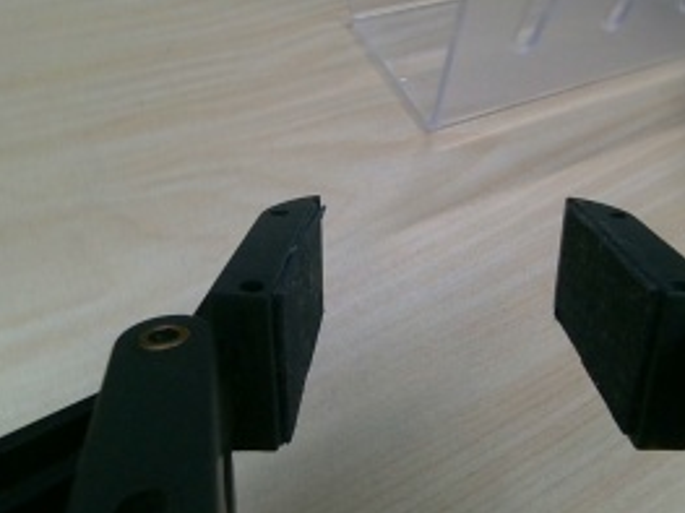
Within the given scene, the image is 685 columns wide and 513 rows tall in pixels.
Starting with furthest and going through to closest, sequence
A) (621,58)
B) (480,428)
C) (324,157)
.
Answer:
1. (621,58)
2. (324,157)
3. (480,428)

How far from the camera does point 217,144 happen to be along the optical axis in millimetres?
182

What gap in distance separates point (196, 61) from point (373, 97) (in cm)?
6.3

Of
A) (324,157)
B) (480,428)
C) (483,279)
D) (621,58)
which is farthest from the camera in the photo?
(621,58)

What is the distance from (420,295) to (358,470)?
0.049 m

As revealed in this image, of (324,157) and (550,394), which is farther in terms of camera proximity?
(324,157)

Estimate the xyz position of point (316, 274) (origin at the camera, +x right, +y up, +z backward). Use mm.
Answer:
(-5, -3, -106)

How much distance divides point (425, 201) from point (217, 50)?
0.095m

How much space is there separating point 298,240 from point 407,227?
0.081 metres

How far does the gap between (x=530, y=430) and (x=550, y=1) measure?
0.403 ft

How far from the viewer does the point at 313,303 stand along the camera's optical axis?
10.3 cm

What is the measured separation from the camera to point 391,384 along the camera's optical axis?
0.465ft

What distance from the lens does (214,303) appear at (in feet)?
0.253

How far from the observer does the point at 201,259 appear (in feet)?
0.522

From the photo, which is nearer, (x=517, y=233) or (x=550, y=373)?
(x=550, y=373)

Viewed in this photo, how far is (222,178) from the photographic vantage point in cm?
17.4

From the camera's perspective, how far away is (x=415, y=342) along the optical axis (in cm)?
14.9

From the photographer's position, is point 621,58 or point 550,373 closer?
point 550,373

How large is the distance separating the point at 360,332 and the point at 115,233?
7.2 centimetres

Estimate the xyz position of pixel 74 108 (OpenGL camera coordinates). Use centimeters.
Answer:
(-8.3, 4.7, -18.6)

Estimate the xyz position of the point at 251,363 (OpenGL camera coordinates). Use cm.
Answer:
(-1.2, -1.4, -7.9)

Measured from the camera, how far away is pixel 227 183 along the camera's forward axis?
0.174 m

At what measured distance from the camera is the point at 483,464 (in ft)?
0.432
